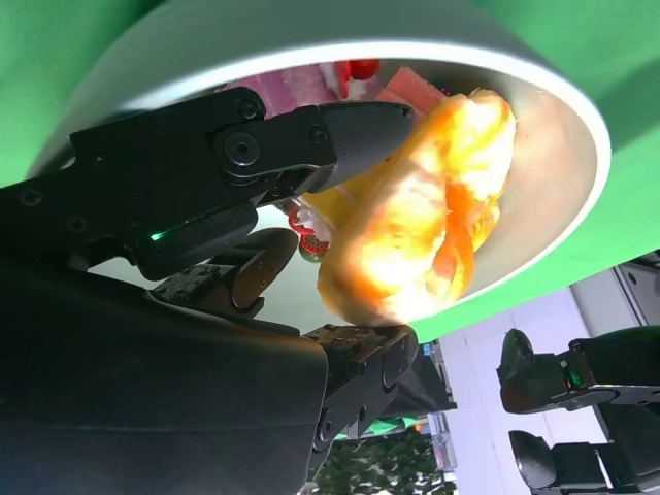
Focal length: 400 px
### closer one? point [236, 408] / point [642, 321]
Point [236, 408]

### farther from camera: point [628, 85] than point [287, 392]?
Yes

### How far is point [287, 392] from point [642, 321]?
About 230 centimeters

